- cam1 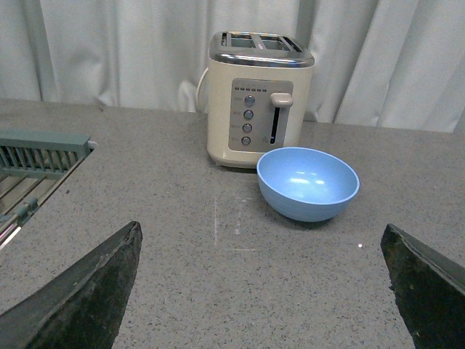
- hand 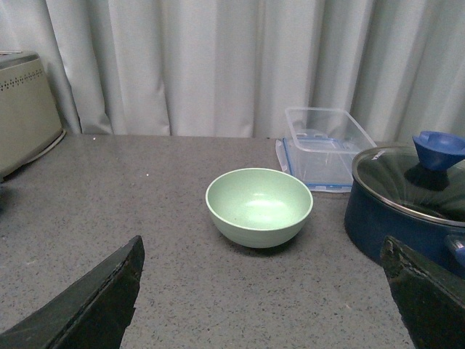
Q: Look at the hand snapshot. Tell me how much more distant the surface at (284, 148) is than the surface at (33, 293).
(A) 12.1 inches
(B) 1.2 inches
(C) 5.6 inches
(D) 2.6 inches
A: (A) 12.1 inches
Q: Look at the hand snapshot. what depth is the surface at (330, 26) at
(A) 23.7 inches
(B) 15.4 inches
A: (A) 23.7 inches
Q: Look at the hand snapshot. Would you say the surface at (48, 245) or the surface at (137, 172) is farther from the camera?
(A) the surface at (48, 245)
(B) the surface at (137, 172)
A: (B) the surface at (137, 172)
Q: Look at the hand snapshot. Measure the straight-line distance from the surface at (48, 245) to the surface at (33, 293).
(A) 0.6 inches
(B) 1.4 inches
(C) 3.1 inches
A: (C) 3.1 inches
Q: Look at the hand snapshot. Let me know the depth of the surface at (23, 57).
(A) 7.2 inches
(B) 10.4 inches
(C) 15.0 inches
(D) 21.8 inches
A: (D) 21.8 inches
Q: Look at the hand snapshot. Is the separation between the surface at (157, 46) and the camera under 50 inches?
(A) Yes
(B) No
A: (A) Yes
